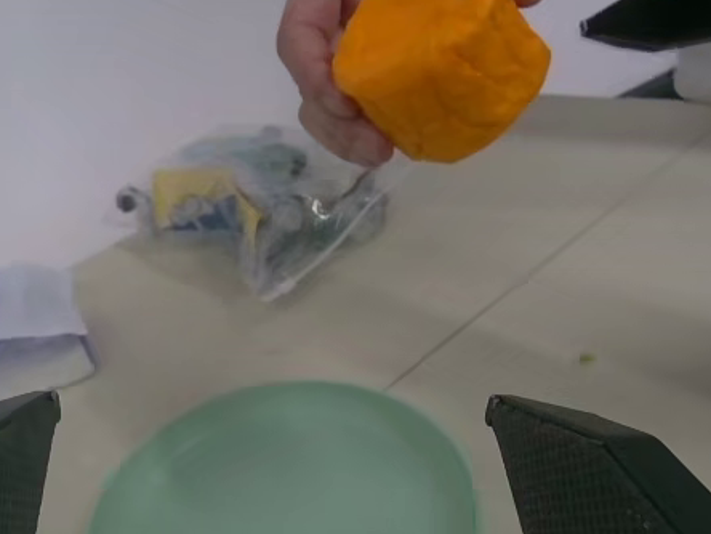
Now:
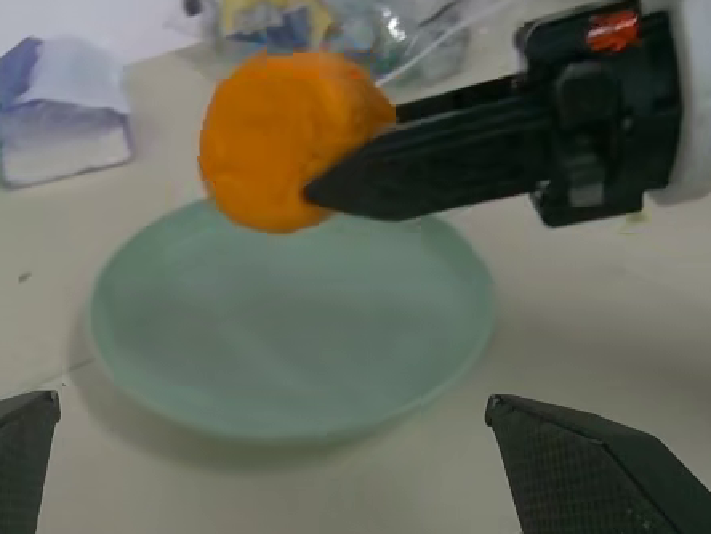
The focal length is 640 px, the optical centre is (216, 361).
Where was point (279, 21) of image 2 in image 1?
[210, 210]
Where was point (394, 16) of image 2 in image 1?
[315, 199]
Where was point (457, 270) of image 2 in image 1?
[434, 458]
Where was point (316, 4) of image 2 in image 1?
[242, 198]
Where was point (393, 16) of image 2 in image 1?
[314, 199]
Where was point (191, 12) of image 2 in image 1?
[126, 208]
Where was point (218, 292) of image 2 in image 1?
[208, 519]
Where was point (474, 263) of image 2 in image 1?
[450, 450]
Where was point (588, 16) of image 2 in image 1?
moved
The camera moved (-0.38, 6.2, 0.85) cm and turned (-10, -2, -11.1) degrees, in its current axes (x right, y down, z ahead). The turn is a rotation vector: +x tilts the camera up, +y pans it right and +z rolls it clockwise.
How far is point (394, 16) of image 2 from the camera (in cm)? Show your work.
In image 1: (315, 199)
Lens distortion: small
Corrected for the turn = (315, 199) rotated by (10, 2, 11.1) degrees = (387, 99)
Parallax in y = 99 - 16 = 83 px
Pixels from centre = 99 - 361 = -262 px
Depth = (focal length × move down - pixels from centre × move ahead) / parallax = (640 × 6.2 - (-262) × 0.85) / 83 = (3968 - (-222.7)) / 83 = 4190.7 / 83 = 50.5 cm
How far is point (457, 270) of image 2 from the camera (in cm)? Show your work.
In image 1: (434, 458)
Lens distortion: small
Corrected for the turn = (434, 458) rotated by (10, 2, 11.1) degrees = (443, 389)
Parallax in y = 389 - 270 = 119 px
Pixels from centre = 389 - 361 = 28 px
Depth = (focal length × move down - pixels from centre × move ahead) / parallax = (640 × 6.2 - 28 × 0.85) / 119 = (3968 - 23.8) / 119 = 3944.2 / 119 = 33.1 cm
